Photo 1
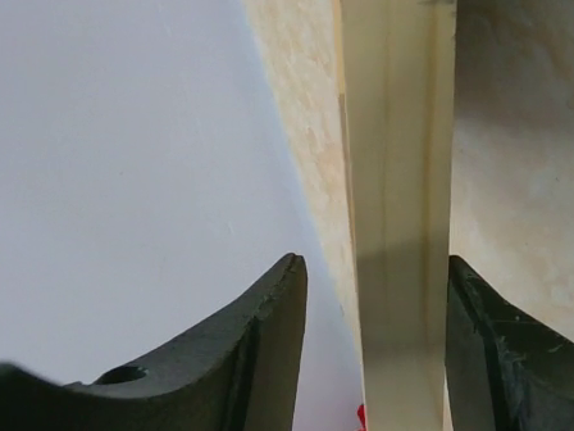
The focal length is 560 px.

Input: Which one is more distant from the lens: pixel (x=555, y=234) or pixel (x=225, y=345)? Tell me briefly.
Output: Pixel (x=555, y=234) is the more distant one.
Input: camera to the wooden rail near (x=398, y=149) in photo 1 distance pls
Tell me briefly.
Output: Approximately 10.7 cm.
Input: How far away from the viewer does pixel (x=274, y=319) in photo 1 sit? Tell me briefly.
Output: Estimated at 10.2 cm.
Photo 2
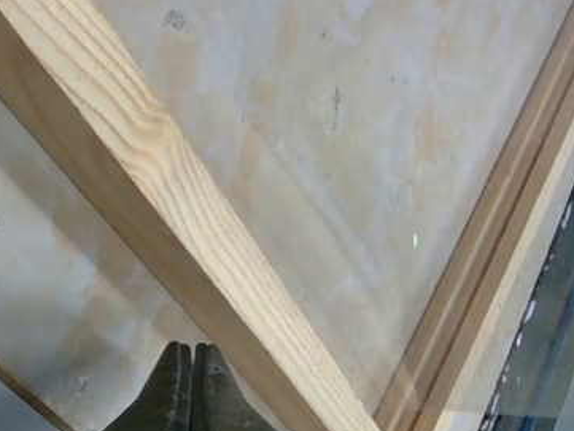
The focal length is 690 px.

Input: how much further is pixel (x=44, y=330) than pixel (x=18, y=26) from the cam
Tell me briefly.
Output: By about 3.4 cm.
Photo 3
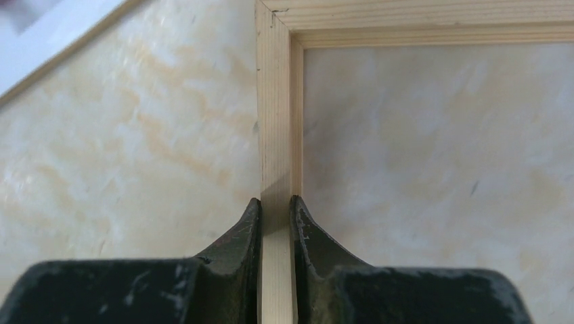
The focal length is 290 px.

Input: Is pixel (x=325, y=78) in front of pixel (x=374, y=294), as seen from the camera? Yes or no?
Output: No
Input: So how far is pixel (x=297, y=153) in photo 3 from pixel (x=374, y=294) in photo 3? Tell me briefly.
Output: Best guess: 11.8 cm.
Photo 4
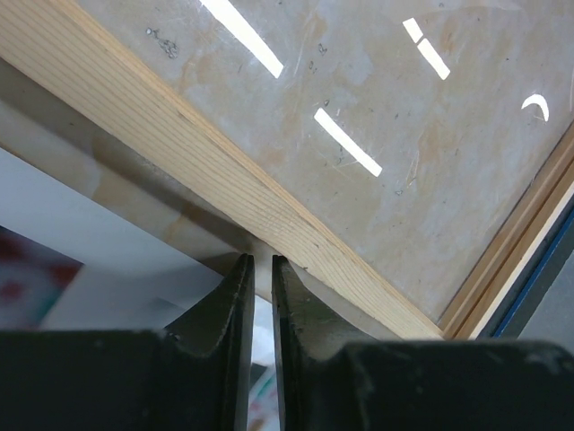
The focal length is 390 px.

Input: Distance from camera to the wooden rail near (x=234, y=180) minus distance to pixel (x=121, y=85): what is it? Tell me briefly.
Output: Depth difference is 3.2 cm.
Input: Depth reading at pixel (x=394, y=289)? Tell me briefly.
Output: Maybe 22.8 cm.
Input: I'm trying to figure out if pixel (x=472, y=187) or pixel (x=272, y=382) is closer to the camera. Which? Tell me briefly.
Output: pixel (x=272, y=382)
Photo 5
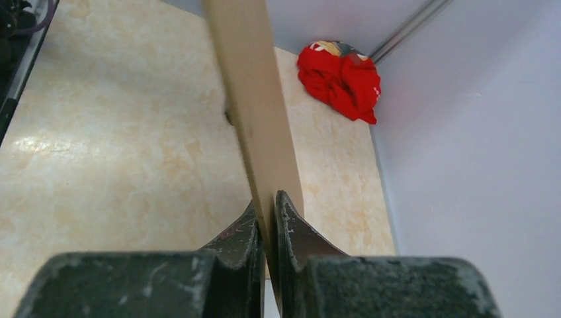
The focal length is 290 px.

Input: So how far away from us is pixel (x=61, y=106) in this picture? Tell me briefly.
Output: Depth: 41.2 cm.
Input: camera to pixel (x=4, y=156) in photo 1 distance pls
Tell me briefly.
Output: 61.8 cm or so.
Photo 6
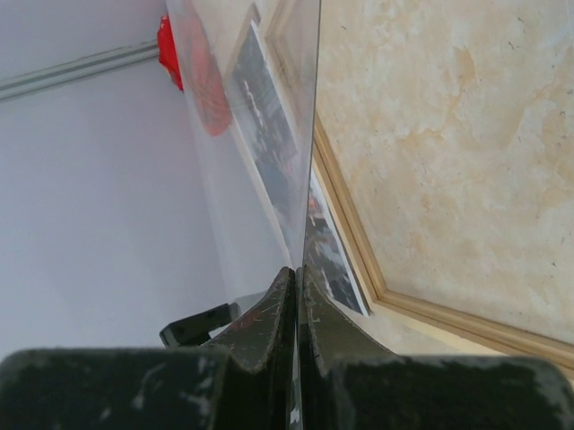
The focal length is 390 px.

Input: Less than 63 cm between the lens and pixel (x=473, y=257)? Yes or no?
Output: Yes
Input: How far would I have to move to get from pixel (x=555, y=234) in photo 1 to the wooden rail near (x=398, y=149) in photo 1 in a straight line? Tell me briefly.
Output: Roughly 22.0 cm in a straight line.
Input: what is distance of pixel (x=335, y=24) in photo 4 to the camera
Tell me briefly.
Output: Its depth is about 13.9 cm.
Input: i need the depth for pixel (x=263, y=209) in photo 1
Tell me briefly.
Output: Somewhere near 68.3 cm.
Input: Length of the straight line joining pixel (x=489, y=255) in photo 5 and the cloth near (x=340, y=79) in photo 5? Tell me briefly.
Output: Looks like 47.7 cm.
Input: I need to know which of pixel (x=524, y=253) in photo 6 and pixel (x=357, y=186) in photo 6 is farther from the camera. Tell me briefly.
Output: It's pixel (x=357, y=186) in photo 6.
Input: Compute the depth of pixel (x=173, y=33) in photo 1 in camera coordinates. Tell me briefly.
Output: 67.4 cm.
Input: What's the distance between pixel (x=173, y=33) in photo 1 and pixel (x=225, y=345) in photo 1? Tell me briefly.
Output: Just about 64.2 cm.
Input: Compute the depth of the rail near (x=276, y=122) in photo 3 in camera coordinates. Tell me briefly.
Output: 13.3 cm or so.
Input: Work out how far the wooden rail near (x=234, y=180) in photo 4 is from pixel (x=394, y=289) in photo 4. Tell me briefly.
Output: Close to 13.7 cm.
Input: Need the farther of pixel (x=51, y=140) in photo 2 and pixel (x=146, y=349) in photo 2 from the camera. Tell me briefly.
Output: Pixel (x=146, y=349) in photo 2 is more distant.
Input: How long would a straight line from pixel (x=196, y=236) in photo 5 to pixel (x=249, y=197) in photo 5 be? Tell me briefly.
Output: Roughly 11.7 cm in a straight line.
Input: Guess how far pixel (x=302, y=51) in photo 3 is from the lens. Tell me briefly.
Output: It's about 13.8 cm away.
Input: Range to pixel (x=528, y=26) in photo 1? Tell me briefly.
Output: Maybe 26.0 cm.
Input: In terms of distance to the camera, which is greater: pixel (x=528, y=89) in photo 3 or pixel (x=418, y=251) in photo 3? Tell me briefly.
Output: Pixel (x=418, y=251) in photo 3 sits farther back.
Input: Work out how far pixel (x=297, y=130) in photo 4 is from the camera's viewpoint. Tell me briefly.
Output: About 14.5 cm.
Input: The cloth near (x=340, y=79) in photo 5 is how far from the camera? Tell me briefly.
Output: Depth: 70.5 cm.
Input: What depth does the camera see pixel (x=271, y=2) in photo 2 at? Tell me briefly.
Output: About 17.7 cm.
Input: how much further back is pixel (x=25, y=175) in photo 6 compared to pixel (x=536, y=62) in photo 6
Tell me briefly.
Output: Looks like 65.5 cm.
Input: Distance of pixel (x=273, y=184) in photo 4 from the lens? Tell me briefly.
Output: The depth is 14.6 cm.
